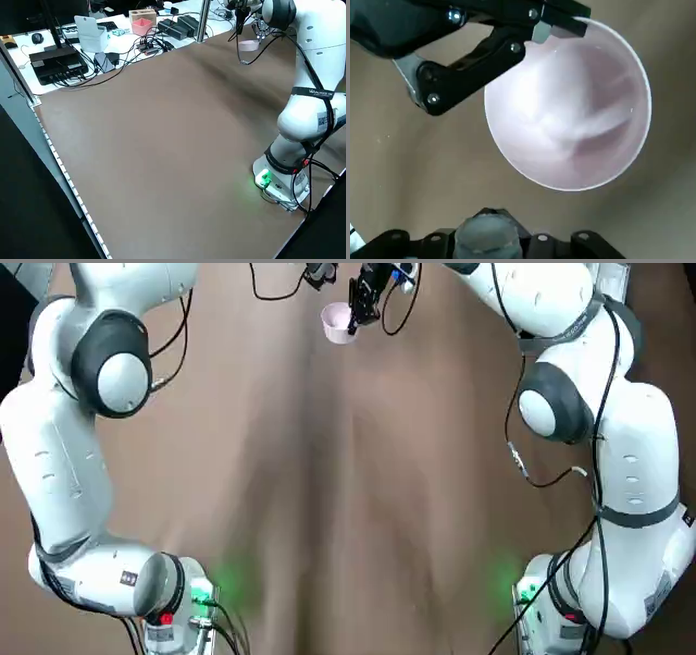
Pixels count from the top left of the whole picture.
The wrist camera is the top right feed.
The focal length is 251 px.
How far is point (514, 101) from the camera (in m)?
0.218
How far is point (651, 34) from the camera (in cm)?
33.2
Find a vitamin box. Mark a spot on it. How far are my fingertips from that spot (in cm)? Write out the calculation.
Where the fingertips would meet: pixel (495, 217), depth: about 15.6 cm
Vitamin box: pixel (486, 235), depth: about 9.9 cm
Ahead = object depth - fingertip depth = 9.9 - 15.6 = -5.7 cm
Right of the fingertips: about -0.1 cm
Down from the fingertips: about -1.1 cm
Distance = sqrt(ahead^2 + right^2 + down^2) = sqrt((-5.7)^2 + (-0.1)^2 + (-1.1)^2) = 5.8 cm
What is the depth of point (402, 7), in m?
0.099
